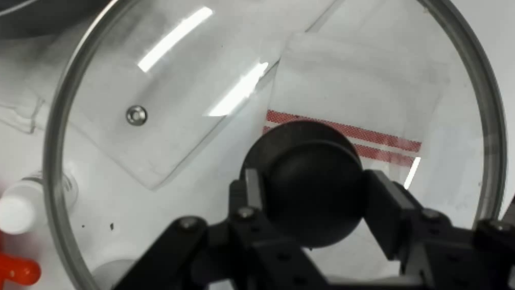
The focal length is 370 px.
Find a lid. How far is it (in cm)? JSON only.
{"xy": [228, 51], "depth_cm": 31.6}
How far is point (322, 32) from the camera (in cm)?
31.7
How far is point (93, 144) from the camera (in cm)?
32.3
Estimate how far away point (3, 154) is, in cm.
32.1
